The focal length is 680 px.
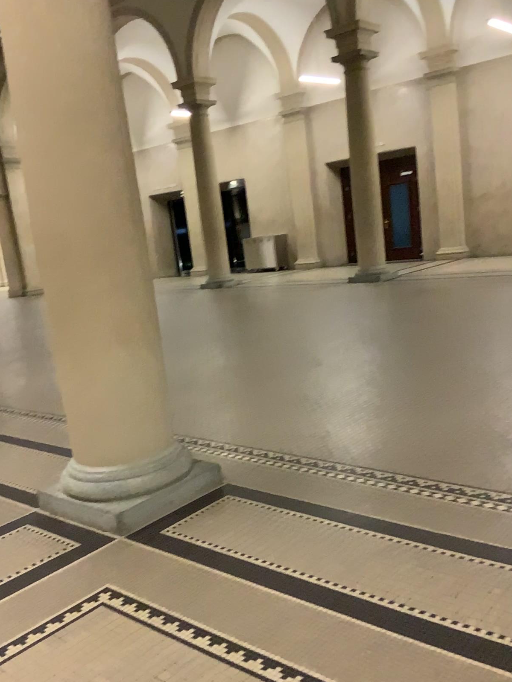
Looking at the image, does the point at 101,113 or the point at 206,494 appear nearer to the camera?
the point at 101,113

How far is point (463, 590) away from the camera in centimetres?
245

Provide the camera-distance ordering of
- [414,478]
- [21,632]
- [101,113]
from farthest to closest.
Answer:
[414,478]
[101,113]
[21,632]

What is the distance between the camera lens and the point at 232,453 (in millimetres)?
4222

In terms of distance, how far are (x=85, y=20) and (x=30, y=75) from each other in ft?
1.15

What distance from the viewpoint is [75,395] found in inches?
134

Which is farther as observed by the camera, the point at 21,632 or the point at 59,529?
the point at 59,529

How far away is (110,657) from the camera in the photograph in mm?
2286

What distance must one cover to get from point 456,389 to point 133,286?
2683 millimetres

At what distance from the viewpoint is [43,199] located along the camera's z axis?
3.23m

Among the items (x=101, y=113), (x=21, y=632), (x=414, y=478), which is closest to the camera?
(x=21, y=632)

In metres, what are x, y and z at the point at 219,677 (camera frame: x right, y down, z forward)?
(-0.11, 1.05, 2.13)

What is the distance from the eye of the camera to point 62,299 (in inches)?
130

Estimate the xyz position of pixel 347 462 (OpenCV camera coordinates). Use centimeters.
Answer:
(52, 69, 385)

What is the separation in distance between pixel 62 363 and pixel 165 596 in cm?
129

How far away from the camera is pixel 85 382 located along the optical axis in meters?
3.37

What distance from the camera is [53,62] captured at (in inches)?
122

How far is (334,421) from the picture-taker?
4.61 m

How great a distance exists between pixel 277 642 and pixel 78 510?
155 cm

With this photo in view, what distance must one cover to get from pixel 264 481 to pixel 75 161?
6.30 feet

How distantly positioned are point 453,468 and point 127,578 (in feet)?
5.88

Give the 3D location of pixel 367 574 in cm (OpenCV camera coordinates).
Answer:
(43, 90, 263)

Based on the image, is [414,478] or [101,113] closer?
[101,113]
